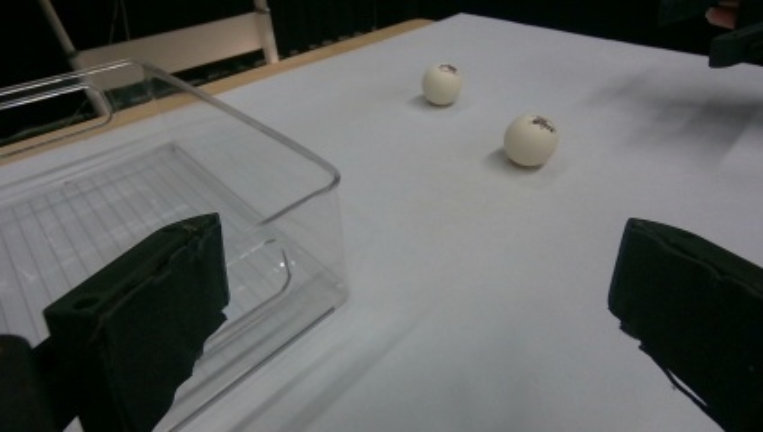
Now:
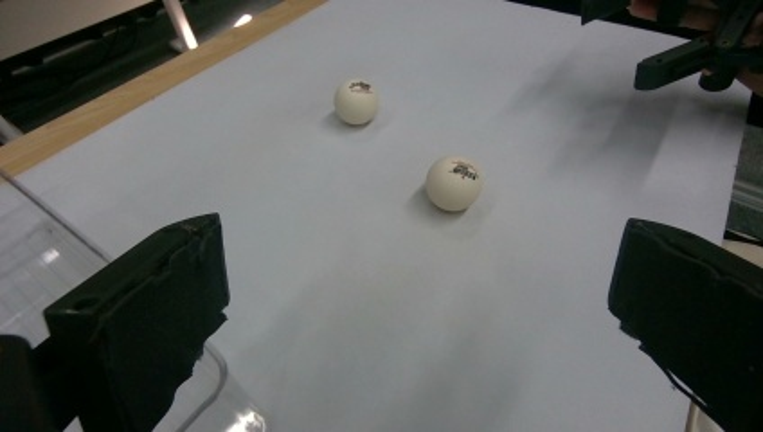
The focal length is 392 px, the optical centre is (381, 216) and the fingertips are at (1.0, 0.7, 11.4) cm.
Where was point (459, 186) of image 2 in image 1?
[536, 137]
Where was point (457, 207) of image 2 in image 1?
[533, 162]
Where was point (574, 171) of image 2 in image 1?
[647, 150]
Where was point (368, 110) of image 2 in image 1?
[452, 90]
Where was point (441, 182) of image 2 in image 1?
[520, 134]
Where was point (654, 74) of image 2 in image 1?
[729, 48]
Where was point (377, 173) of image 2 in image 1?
[456, 138]
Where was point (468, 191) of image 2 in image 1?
[545, 143]
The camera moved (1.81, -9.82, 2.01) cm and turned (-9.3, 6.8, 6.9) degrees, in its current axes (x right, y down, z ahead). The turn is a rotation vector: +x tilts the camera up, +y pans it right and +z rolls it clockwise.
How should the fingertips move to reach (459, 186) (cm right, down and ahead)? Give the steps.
Same point in image 1: (536, 137)
Lens distortion: small
With the camera's turn undone = (536, 137) rotated by (9.3, -6.8, -6.9) degrees = (476, 57)
Parallax in y = 57 - 186 = -129 px
Pixels from centre = 57 - 216 = -159 px
Depth = (focal length · move down - pixels from centre · move ahead) / parallax = (392 · (-9.82) - (-159) · 2.01) / (-129) = (-3849.44 - (-319.59)) / (-129) = -3529.85 / (-129) = 27.4 cm
Right of the camera = (x - centre x) · depth / focal length = (459 - 381) · 27.4 / 392 = 5.5 cm
Down from the camera = (y - centre y) · depth / focal length = (186 - 216) · 27.4 / 392 = -2.1 cm
Offset = (right, down, depth) - fingertips = (5.5, -2.1, 27.4) - (1.0, 0.7, 11.4) = (4.5, -2.8, 16.0) cm
Would closing now pinch that exact spot? no
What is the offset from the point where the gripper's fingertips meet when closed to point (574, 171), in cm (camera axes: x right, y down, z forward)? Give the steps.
Same point in image 1: (647, 150)
Lens distortion: small
With the camera's turn undone = (647, 150) rotated by (9.3, -6.8, -6.9) degrees = (581, 61)
Parallax in y = 61 - 171 = -110 px
Pixels from centre = 61 - 216 = -155 px
Depth = (focal length · move down - pixels from centre · move ahead) / parallax = (392 · (-9.82) - (-155) · 2.01) / (-110) = (-3849.44 - (-311.55)) / (-110) = -3537.89 / (-110) = 32.2 cm
Right of the camera = (x - centre x) · depth / focal length = (574 - 381) · 32.2 / 392 = 15.9 cm
Down from the camera = (y - centre y) · depth / focal length = (171 - 216) · 32.2 / 392 = -3.7 cm
Offset = (right, down, depth) - fingertips = (15.9, -3.7, 32.2) - (1.0, 0.7, 11.4) = (14.9, -4.4, 20.8) cm
Would closing now pinch that exact spot? no
